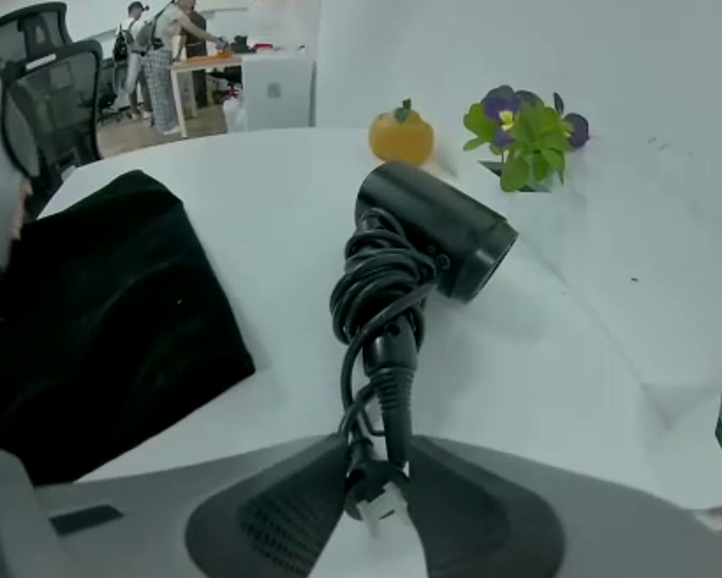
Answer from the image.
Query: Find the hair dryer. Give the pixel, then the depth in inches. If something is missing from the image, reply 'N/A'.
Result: column 434, row 237, 6.3 inches
